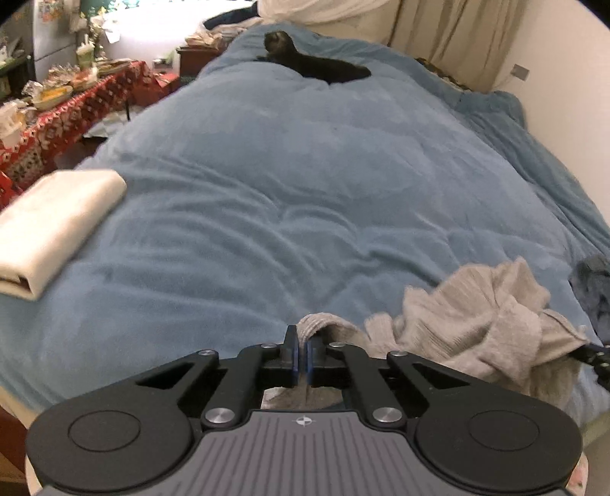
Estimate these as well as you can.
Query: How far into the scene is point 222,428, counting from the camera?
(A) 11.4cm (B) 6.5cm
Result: B
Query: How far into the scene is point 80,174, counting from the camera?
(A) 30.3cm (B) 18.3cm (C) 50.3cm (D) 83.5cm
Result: A
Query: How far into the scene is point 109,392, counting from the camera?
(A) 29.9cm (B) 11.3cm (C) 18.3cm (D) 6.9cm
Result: D
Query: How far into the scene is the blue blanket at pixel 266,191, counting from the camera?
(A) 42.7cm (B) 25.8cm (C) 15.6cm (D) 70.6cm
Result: A
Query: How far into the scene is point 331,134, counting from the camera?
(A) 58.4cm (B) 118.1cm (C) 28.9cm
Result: A
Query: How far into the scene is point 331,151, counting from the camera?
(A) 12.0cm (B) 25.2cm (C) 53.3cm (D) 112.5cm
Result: C
